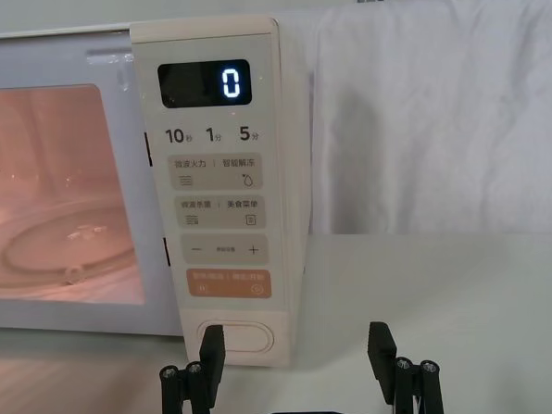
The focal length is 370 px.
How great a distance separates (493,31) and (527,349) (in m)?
0.40

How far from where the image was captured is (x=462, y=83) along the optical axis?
1.662 feet

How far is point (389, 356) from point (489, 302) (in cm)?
26.9

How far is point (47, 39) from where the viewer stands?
209mm

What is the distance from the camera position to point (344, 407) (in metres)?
0.26

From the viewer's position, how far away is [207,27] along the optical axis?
0.647 ft

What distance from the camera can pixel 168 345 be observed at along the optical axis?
320 mm

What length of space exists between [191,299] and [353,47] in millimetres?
412

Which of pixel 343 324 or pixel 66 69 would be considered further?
pixel 343 324

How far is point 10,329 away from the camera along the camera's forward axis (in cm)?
35.0

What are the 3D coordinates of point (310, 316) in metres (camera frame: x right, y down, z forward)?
(0.034, 0.106, 0.353)

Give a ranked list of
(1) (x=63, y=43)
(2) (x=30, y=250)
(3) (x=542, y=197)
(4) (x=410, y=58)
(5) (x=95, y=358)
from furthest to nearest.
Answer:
(3) (x=542, y=197) → (4) (x=410, y=58) → (2) (x=30, y=250) → (5) (x=95, y=358) → (1) (x=63, y=43)

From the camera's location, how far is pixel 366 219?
595 millimetres

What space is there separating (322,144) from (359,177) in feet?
0.26

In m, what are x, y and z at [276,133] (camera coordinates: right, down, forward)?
(0.000, -0.042, 0.213)

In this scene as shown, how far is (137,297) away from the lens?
0.31 metres

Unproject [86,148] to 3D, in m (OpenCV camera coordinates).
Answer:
(-0.289, -0.089, 0.557)

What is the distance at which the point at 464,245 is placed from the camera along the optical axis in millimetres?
471

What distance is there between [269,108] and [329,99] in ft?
1.15

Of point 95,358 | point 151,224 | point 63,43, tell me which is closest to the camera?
point 63,43

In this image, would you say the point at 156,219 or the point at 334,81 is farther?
the point at 334,81

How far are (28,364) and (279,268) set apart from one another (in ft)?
0.79

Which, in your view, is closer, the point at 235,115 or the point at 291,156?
the point at 235,115
